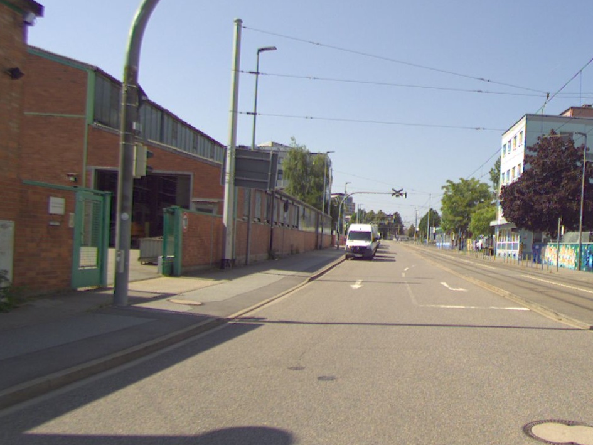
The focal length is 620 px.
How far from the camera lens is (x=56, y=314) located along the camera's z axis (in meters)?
10.5

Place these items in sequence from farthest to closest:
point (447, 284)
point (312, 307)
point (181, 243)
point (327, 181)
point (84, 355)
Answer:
1. point (327, 181)
2. point (447, 284)
3. point (181, 243)
4. point (312, 307)
5. point (84, 355)

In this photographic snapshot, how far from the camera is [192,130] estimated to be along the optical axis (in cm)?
4134

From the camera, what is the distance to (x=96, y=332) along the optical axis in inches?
358

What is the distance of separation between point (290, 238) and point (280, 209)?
15.9ft

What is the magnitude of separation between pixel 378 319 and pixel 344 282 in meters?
10.5

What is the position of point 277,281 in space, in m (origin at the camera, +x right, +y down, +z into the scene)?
(-0.56, 1.89, 20.91)

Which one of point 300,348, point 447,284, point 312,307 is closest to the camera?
point 300,348

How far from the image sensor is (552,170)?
50372 mm

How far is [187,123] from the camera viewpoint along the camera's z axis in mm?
40409

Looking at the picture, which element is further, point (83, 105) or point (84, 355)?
point (83, 105)

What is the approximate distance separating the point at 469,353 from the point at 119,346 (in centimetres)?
452

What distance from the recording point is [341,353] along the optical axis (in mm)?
8251

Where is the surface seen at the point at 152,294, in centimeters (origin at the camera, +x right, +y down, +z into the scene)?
(-305, 153, 1416)

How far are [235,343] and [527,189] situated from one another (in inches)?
2255

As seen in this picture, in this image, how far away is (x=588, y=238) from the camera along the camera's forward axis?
137 feet

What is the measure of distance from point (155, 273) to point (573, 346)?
1407 centimetres

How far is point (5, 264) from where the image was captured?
10.9 metres

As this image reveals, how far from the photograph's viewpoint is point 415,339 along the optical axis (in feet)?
30.8

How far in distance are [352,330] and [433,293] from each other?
856 cm

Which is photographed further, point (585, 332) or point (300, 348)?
point (585, 332)

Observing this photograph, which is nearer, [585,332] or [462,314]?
[585,332]

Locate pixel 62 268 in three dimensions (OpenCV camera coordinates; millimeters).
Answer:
(-4509, 905, 13162)
